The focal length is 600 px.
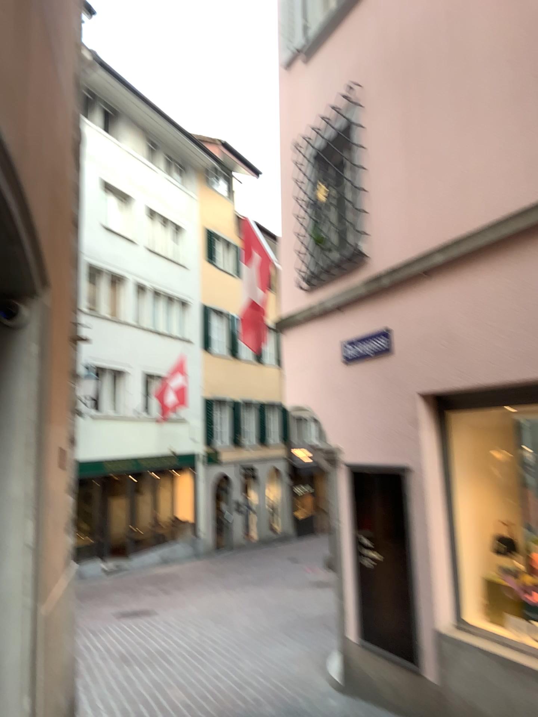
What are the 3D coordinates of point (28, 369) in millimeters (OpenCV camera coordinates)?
(-1260, 69, 3117)

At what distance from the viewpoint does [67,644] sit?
3.96 metres

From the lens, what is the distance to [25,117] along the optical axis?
260cm

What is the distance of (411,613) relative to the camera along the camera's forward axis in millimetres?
4781

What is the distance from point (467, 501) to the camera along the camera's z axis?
4.78 metres

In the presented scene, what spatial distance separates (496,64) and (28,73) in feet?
10.0

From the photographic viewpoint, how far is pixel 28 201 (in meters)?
2.81

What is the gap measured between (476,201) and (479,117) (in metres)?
0.59

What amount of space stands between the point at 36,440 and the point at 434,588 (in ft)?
10.2

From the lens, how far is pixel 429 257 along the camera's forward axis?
4.56m

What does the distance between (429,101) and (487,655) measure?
13.4 feet

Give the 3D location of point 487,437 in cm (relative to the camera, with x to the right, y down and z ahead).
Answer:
(175, 65, 481)

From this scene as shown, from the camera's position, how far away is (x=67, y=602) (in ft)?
13.2

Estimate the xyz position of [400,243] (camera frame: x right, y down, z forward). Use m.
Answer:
(1.08, -0.93, 4.94)

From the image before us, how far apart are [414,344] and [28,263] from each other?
9.77 ft

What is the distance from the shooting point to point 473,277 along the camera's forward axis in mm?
4219

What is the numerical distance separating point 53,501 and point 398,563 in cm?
290

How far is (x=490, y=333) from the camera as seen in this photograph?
4039 mm
